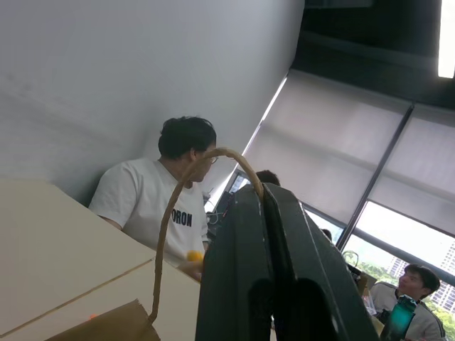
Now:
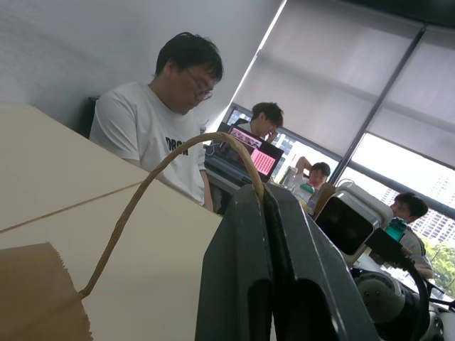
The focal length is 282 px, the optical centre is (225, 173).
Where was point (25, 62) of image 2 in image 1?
[52, 147]
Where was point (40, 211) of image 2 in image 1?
[53, 304]
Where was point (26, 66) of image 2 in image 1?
[52, 150]
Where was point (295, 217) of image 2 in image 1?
on the gripper
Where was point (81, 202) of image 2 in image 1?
[91, 291]
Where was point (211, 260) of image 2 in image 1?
on the gripper
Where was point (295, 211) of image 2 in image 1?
on the gripper
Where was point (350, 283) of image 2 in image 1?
on the gripper
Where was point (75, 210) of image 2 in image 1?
[85, 301]
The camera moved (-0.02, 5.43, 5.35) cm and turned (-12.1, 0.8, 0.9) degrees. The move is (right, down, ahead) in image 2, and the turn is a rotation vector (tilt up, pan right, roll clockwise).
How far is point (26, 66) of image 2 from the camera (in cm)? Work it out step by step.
Same point in image 1: (52, 150)
Lens distortion: small
With the camera's turn undone = (52, 150) rotated by (12.1, -0.8, -0.9) degrees = (39, 91)
Parallax in y = 91 - 66 = 25 px
Pixels from centre = 91 - 173 = -82 px
Depth = (focal length * move down - pixels from centre * move ahead) / parallax = (282 * 5.43 - (-82) * 5.35) / 25 = (1531.26 - (-438.7)) / 25 = 1969.96 / 25 = 78.8 cm
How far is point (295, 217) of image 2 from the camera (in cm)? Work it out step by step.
Same point in image 1: it moves with the camera, so can't triangulate
Estimated depth: about 7.1 cm
